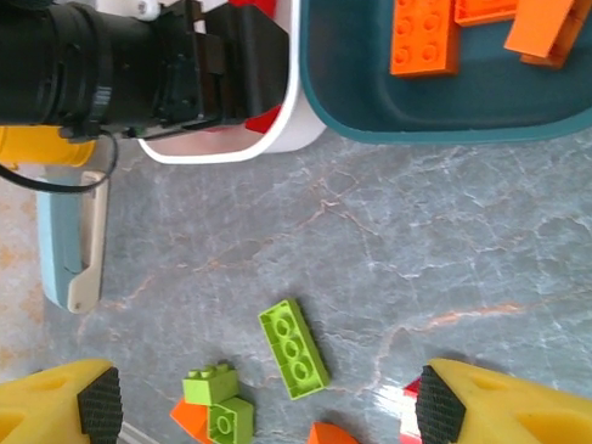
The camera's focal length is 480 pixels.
Input: Camera distance of point (203, 155)?
Output: Its depth is about 315 mm.
Input: How far back from the lens is the teal tub near (359, 23)?
Output: The camera is 285 mm from the teal tub near (359, 23).
Input: the camera and the bench near (456, 230) less than 400 mm apart? Answer yes or no.
Output: Yes.
Input: What depth would a depth sensor at the camera report for point (550, 85)?
Output: Maybe 241 mm.
Input: Which is closer to where the photo was taken from, point (400, 110) or point (175, 359)?
Output: The closer one is point (400, 110).
Input: How far from the camera would you say point (128, 274) is?
Output: It's roughly 483 mm from the lens.
Input: Please compare point (365, 394) and point (120, 96) and say which is nearer to the camera.
Output: It's point (120, 96).
